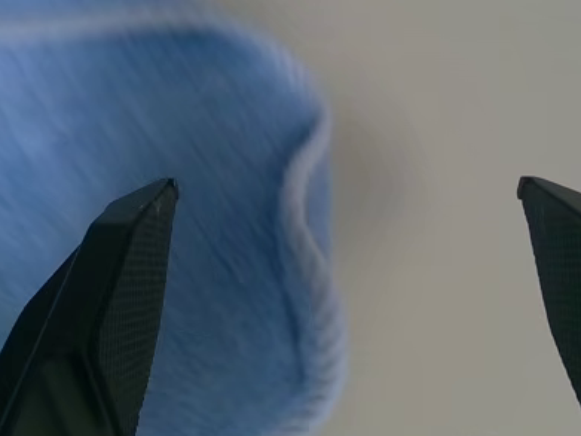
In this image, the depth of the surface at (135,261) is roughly 100 millimetres.
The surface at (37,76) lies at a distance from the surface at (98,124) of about 28 millimetres.
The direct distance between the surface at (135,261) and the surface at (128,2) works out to 143 millimetres.
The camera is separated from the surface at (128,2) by 209 millimetres.
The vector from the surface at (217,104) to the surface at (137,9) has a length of 47 millimetres.
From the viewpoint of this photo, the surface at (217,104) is 205 millimetres away.
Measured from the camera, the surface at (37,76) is 202 millimetres away.
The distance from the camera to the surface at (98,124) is 202 millimetres.
